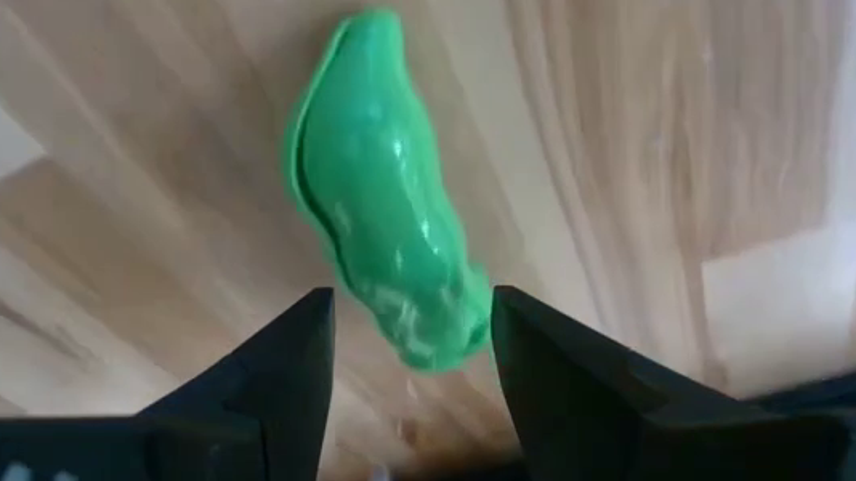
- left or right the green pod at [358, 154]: left
